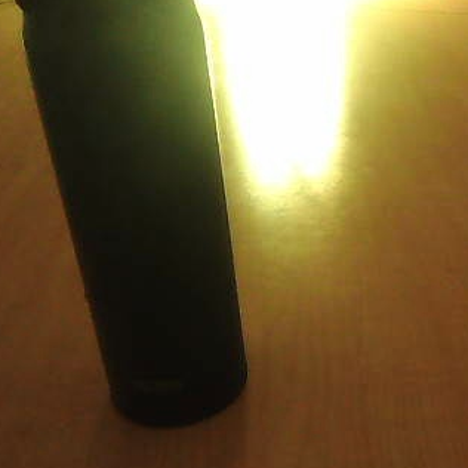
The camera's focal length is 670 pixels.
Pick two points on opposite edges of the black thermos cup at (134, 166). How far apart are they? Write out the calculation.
True span ~ 6.1 cm
Edge pixels: (56, 178), (217, 154)
Span in pixels = sqrt((217 - 56)**2 + (178 - 154)**2) = 163 px
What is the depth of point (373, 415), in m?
0.316
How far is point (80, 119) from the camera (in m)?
0.236
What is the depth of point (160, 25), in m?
0.230
